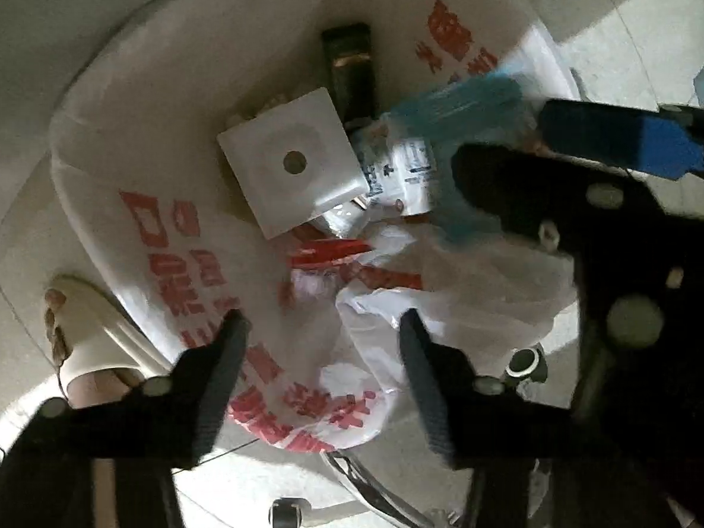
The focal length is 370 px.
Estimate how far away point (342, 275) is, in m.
0.285
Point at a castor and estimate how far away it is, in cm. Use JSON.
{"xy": [288, 518], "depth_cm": 40.2}
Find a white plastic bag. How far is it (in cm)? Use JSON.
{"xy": [157, 158], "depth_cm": 19.7}
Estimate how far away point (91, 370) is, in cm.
28.2
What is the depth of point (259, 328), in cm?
21.1
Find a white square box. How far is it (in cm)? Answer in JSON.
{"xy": [290, 161], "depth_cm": 28.8}
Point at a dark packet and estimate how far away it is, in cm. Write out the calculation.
Pixel: (352, 70)
Opposite edges: (329, 79), (375, 72)
Span in the image = √((375 - 329)² + (79 - 72)²) = 47 px
Actual span ≈ 3.6 cm
Distance = focal length · actual span / span in the image = 370 · 3.6 / 47 = 28.3 cm
